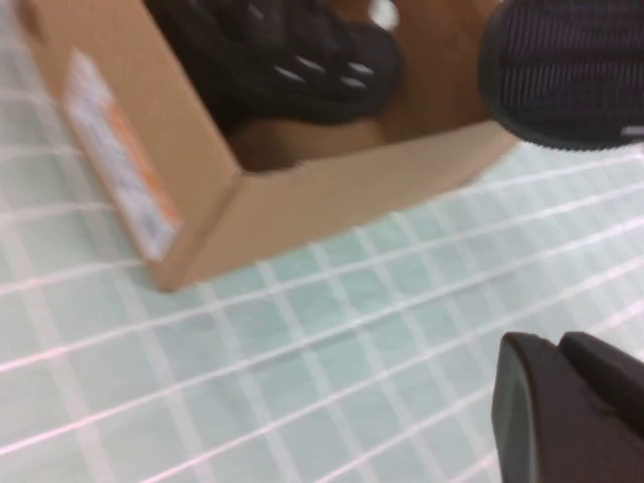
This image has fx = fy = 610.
I need to know: is point (x=555, y=410) nearer the camera than point (x=220, y=116) is? (yes/no)

yes

i need the depth for point (x=303, y=27)
I need it in centimeters.

39.9

Next: point (x=255, y=59) or point (x=173, y=145), which is closer to the camera?

point (x=173, y=145)

Please tell me the depth of point (x=218, y=286) as seen from the camera. I need it in centimeters.

37.2

What depth would a depth sensor at the camera report for point (x=375, y=201)? I need it in centimeters.

40.9

